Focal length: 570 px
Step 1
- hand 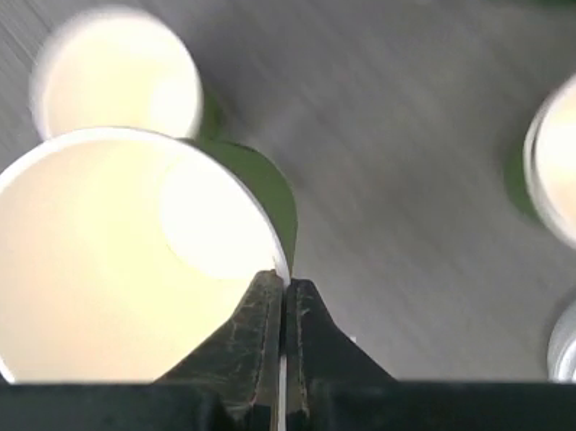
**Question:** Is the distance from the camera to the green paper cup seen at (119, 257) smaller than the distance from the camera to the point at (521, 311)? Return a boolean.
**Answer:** True

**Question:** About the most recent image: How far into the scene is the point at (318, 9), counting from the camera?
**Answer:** 39.1cm

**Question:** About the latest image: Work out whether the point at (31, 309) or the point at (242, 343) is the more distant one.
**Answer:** The point at (31, 309)

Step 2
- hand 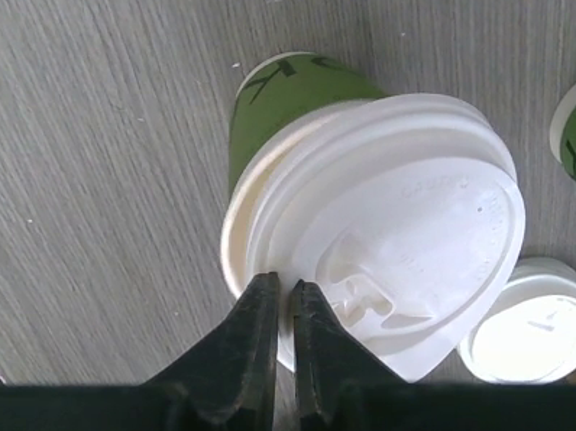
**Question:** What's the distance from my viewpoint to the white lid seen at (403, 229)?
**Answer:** 14.8cm

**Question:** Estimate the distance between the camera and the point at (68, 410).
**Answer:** 3.3cm

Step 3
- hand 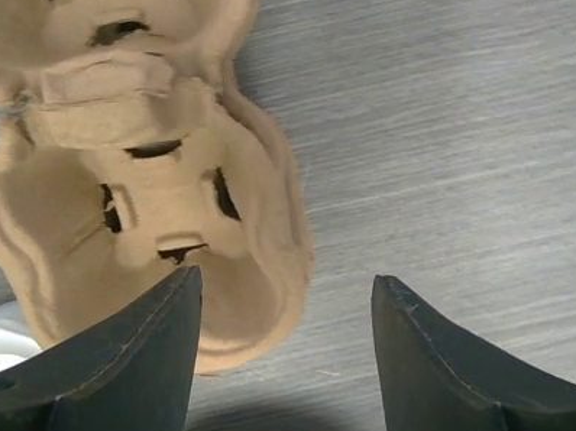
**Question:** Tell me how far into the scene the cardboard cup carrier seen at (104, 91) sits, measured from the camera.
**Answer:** 16.7cm

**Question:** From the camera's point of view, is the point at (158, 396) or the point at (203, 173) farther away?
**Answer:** The point at (203, 173)

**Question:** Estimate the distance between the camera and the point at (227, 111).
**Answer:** 17.9cm

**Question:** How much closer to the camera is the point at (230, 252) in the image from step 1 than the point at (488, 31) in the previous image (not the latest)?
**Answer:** 5.9cm

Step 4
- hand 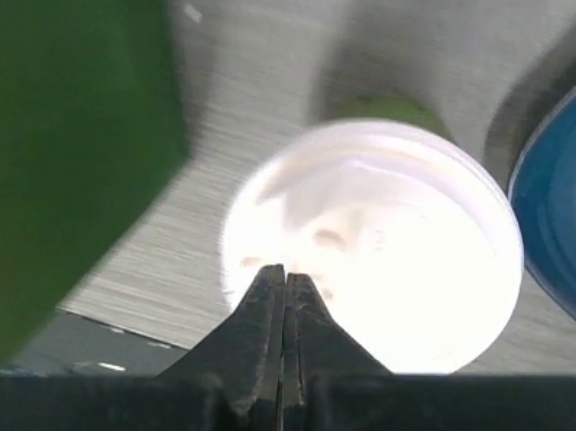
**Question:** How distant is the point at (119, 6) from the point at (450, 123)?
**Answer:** 15.1cm

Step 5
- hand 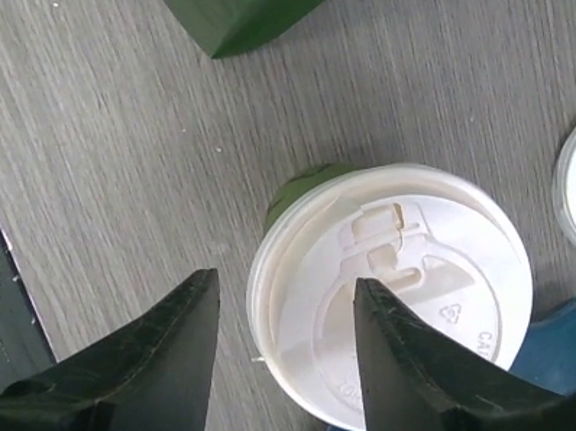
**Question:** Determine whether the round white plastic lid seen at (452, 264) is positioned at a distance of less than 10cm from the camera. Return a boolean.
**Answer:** False

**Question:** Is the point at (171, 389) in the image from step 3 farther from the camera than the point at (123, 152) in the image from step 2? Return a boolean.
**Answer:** False

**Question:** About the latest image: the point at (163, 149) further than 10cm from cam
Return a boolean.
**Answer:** True

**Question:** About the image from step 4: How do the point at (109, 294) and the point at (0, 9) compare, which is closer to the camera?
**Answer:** The point at (0, 9)

